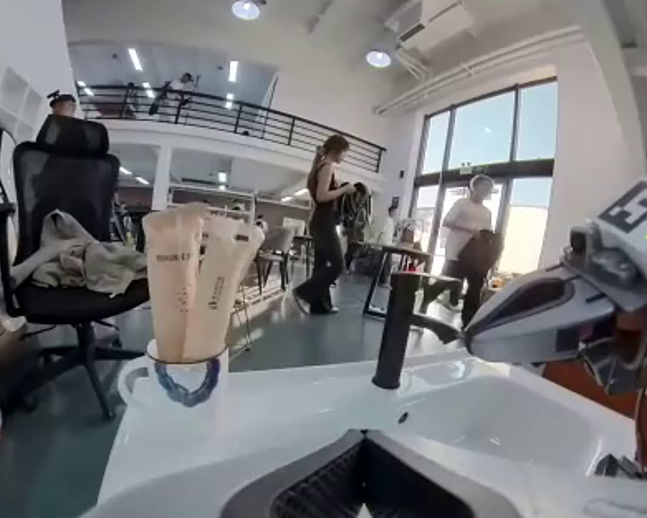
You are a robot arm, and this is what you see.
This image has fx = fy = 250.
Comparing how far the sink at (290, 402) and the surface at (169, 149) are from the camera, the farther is the surface at (169, 149).
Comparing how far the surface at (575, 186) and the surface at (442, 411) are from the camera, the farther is the surface at (575, 186).
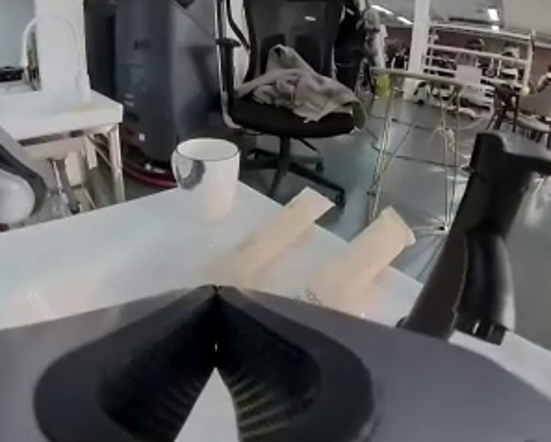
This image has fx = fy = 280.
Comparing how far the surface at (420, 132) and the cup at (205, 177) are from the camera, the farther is the surface at (420, 132).
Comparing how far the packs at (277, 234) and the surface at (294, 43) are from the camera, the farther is the surface at (294, 43).
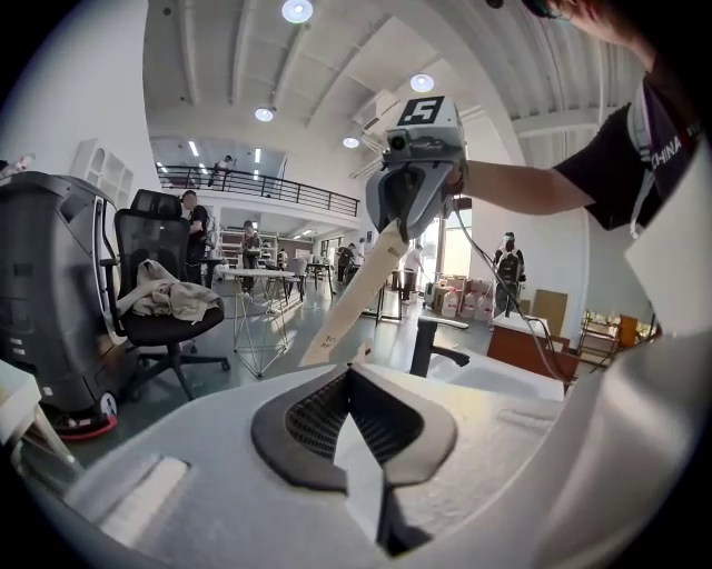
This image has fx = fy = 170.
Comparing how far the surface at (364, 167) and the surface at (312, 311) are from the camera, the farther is the surface at (364, 167).
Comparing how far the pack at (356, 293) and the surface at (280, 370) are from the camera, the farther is the surface at (280, 370).
